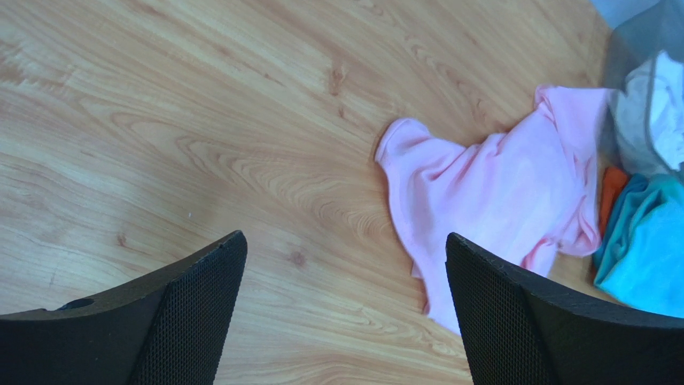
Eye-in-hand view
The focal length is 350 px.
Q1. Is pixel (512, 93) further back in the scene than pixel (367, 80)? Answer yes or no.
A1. yes

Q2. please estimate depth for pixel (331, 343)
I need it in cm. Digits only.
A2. 31.3

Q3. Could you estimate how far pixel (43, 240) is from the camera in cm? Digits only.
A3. 21.4

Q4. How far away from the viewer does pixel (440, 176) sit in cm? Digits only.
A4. 38.8

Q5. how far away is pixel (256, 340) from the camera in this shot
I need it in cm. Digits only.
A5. 27.8

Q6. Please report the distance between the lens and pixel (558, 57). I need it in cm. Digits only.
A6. 54.1

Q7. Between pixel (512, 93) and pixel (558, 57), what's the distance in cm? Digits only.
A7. 14.7

